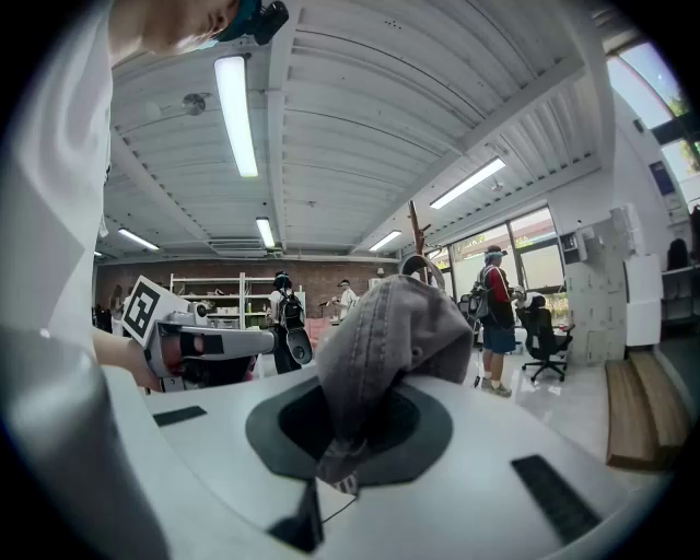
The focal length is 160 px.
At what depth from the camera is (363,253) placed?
17.181ft

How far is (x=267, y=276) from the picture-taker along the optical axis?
4400mm

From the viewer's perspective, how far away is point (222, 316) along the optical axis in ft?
11.007

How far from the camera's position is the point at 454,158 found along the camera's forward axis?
1504mm

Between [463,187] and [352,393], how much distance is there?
8.225ft

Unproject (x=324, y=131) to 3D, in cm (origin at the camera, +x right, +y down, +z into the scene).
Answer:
(-30.1, -155.6, 137.3)

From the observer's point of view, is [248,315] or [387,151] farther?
[248,315]

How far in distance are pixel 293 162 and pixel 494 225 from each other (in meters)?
3.981

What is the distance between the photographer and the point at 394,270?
18.606 feet

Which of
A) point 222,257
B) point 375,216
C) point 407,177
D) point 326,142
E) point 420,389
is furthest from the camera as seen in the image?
point 222,257

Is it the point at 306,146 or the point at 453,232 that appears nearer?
the point at 306,146

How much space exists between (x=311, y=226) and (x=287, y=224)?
532mm

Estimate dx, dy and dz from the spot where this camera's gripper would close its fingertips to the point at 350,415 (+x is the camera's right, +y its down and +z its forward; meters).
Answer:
(0.006, 0.017, -0.035)

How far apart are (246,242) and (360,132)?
11.357ft

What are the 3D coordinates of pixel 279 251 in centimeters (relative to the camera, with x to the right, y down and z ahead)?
(-196.7, -78.1, 416.5)

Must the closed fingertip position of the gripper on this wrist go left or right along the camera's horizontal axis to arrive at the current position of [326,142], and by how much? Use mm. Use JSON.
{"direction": "left", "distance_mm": 290}

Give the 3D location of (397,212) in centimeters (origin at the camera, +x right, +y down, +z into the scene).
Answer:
(79.7, -121.0, 278.5)

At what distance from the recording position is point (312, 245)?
459.6cm

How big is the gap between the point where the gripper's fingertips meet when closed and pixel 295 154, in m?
2.268

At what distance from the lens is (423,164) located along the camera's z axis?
6.121 ft

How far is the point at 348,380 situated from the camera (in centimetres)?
7.5

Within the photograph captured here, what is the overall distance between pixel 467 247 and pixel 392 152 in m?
3.083

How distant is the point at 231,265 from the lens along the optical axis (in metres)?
4.113

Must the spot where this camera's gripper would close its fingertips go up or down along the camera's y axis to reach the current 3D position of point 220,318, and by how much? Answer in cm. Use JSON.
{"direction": "down", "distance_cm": 88.9}

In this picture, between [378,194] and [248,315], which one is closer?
[378,194]

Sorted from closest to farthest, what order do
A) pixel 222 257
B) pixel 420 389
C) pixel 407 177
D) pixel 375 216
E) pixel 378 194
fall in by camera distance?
pixel 420 389 < pixel 407 177 < pixel 378 194 < pixel 375 216 < pixel 222 257

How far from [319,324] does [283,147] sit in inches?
140.36
